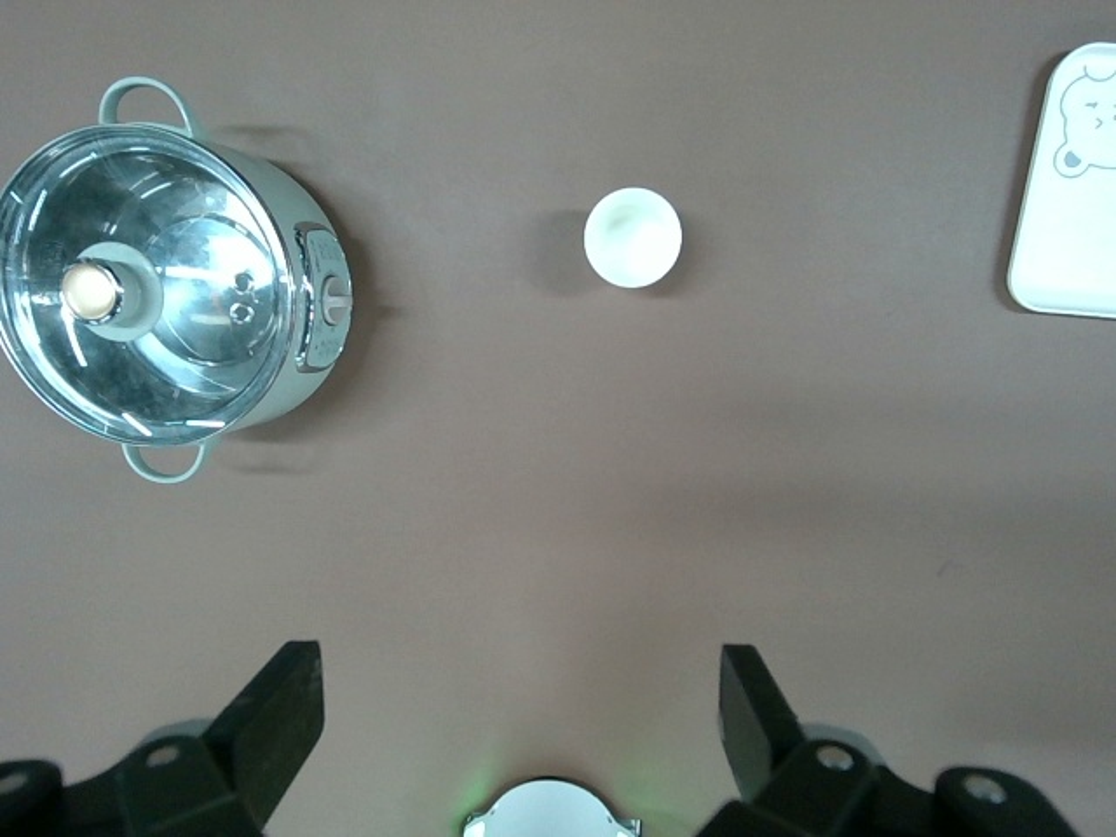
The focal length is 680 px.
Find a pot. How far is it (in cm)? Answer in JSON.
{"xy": [199, 262], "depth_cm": 58.7}
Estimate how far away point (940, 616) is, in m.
0.666
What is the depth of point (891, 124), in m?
0.585
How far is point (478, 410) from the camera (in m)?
0.650
